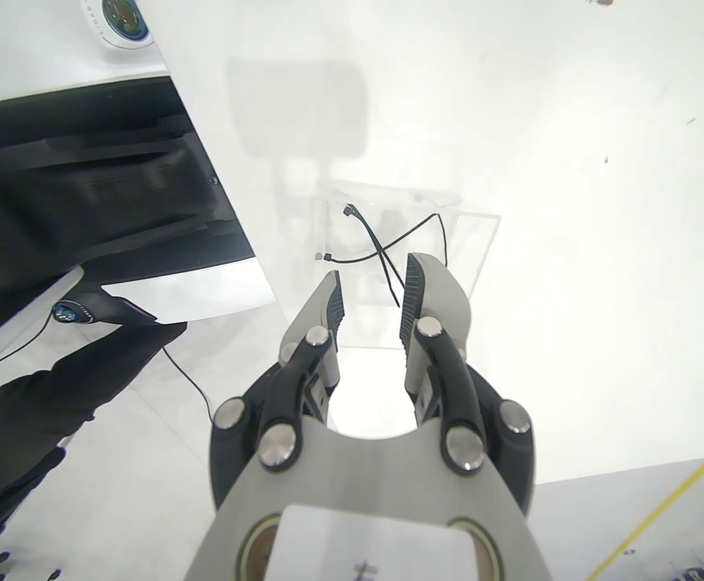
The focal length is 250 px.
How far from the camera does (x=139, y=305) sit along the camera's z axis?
545mm

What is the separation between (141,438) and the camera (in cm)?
128.7

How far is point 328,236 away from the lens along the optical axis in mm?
164

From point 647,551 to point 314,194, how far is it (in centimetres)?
421.3

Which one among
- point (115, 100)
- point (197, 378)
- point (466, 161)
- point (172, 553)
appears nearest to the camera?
point (466, 161)

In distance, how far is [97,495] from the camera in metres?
1.498

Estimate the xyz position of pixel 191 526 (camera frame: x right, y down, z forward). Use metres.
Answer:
(-1.300, 1.827, 1.749)

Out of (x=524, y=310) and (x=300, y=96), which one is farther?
(x=524, y=310)

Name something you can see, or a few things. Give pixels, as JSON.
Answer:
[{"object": "small clear box", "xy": [472, 242]}]

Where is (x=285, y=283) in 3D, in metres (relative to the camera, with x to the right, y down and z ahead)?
(-0.064, 0.008, 0.179)

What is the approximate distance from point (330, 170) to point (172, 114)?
524 millimetres

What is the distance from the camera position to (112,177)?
421 millimetres

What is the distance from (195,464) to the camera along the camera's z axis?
141.4 centimetres

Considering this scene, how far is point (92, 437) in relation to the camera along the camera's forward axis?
4.139ft

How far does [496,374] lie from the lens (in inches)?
9.45

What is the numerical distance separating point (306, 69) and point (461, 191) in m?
0.108

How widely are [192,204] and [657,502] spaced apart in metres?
3.606

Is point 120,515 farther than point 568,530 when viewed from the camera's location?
No
